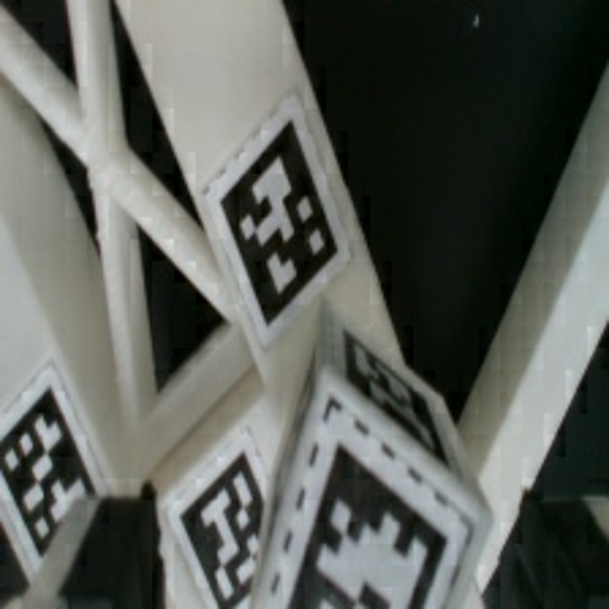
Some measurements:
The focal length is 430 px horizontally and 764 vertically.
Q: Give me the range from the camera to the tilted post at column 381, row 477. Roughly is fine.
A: Around 7 cm
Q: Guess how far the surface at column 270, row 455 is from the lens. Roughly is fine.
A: Around 11 cm
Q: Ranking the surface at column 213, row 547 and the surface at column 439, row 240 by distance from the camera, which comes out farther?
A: The surface at column 439, row 240
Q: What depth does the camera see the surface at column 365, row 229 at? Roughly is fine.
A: Around 20 cm
